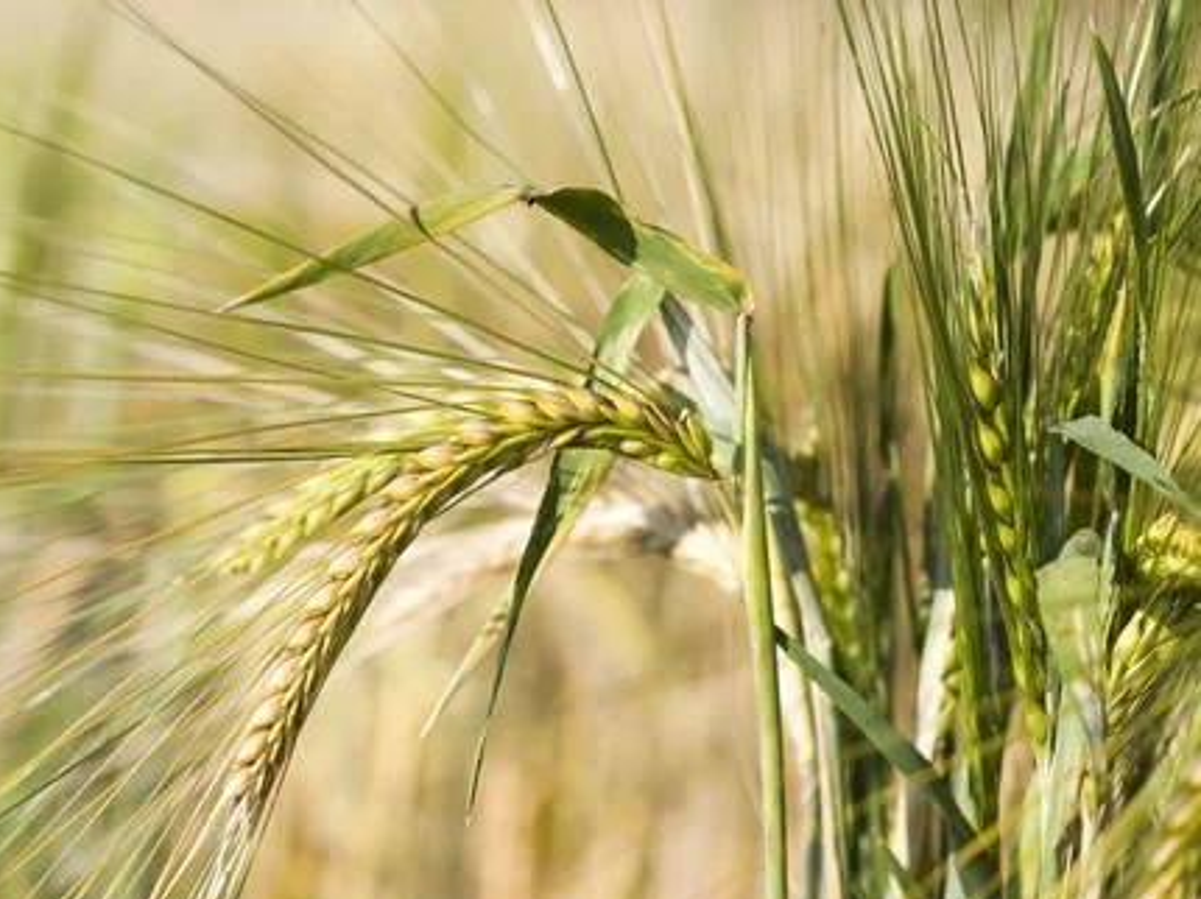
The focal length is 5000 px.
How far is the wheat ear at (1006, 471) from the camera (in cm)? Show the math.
Endpoints: (975, 252), (1034, 741)
Physical size ~ 7.1 cm
Size in the image = sqrt((1034 - 975)**2 + (741 - 252)**2) = 493 px
Depth = focal length * physical size / size in the image = 5000 * 7.1 / 493 = 72.0 cm
